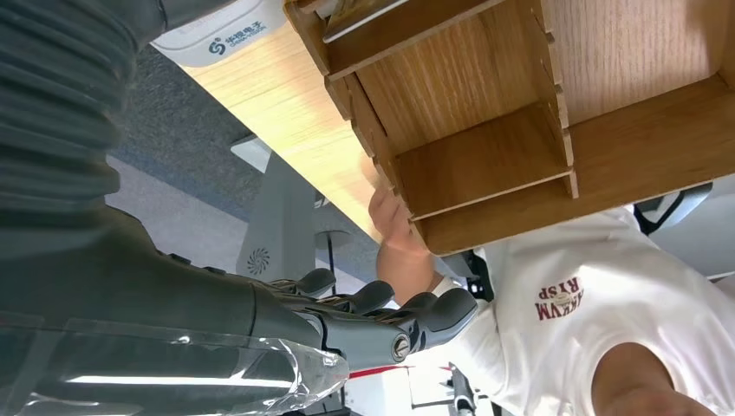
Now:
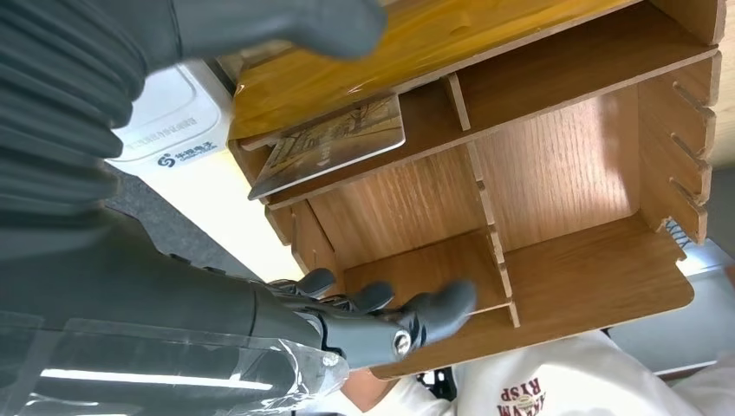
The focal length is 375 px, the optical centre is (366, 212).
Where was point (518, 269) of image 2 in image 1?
[579, 143]
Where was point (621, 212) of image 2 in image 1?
[697, 74]
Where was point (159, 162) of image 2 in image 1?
[210, 49]
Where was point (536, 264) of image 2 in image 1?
[597, 137]
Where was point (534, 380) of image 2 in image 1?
[572, 280]
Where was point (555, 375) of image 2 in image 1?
[594, 274]
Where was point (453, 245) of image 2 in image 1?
[509, 121]
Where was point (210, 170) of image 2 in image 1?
[256, 62]
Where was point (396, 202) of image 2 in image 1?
[451, 77]
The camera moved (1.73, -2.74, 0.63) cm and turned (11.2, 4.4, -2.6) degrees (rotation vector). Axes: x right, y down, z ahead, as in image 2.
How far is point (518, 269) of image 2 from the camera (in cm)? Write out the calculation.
In image 1: (579, 143)
Lens distortion: small
Corrected for the turn = (579, 143) rotated by (-11.2, -4.4, 2.6) degrees = (541, 227)
Disparity in y = 227 − 269 = -42 px
Pixels from centre = 227 − 212 = 15 px
Depth = (focal length × move down − pixels from centre × move ahead) ÷ disparity = (375 × (-2.74) − 15 × 0.63) ÷ (-42) = (-1027.5 − 9.45) ÷ (-42) = -1036.95 ÷ (-42) = 24.7 cm
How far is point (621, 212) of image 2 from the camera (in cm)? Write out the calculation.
In image 1: (697, 74)
Lens distortion: small
Corrected for the turn = (697, 74) rotated by (-11.2, -4.4, 2.6) degrees = (640, 171)
Disparity in y = 171 − 212 = -41 px
Pixels from centre = 171 − 212 = -41 px
Depth = (focal length × move down − pixels from centre × move ahead) ÷ disparity = (375 × (-2.74) − (-41) × 0.63) ÷ (-41) = (-1027.5 − (-25.83)) ÷ (-41) = -1001.67 ÷ (-41) = 24.4 cm
